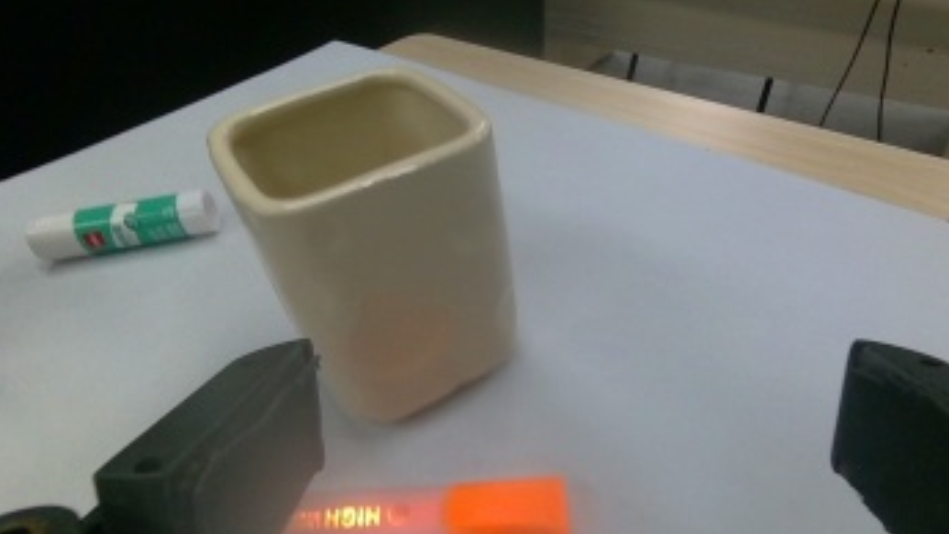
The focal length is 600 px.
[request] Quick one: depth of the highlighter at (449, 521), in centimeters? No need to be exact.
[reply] The highlighter at (449, 521) sits about 20 cm away.
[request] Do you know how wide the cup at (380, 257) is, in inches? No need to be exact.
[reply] Somewhere near 3 in.
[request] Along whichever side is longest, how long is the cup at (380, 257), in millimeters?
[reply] 126 mm, roughly.
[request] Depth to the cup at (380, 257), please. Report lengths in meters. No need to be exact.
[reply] 0.18 m from the camera.
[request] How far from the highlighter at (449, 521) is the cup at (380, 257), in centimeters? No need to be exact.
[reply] roughly 9 cm
